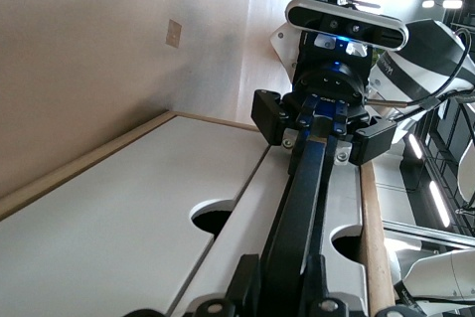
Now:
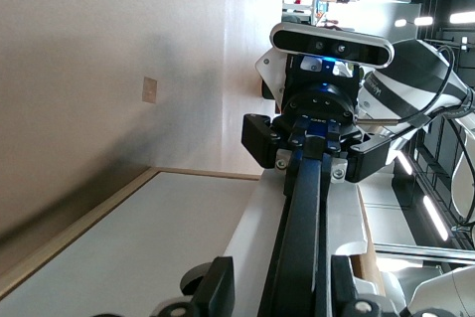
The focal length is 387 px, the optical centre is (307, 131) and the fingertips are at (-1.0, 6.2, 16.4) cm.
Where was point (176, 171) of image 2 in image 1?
[192, 117]
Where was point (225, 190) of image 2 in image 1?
[238, 138]
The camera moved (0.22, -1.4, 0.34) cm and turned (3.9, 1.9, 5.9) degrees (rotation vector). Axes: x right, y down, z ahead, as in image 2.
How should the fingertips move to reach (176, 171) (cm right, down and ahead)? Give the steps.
Same point in image 1: (192, 117)
Lens distortion: small
Without the rotation = (192, 117) rotated by (-3.9, -1.9, -5.9) degrees = (178, 156)
Parallax in y = 156 - 171 = -15 px
Pixels from centre = 156 - 131 = 25 px
Depth = (focal length × move down - pixels from centre × move ahead) / parallax = (387 × (-1.4) - 25 × 0.34) / (-15) = (-541.8 - 8.5) / (-15) = -550.3 / (-15) = 36.7 cm
Right of the camera = (x - centre x) × depth / focal length = (176 - 307) × 36.7 / 387 = -12.4 cm
Down from the camera = (y - centre y) × depth / focal length = (171 - 131) × 36.7 / 387 = 3.8 cm
From the fingertips = (right, down, depth) - fingertips = (-12.4, 3.8, 36.7) - (-1.0, 6.2, 16.4) = (-11.4, -2.4, 20.3) cm
Would closing now pinch that exact spot? no
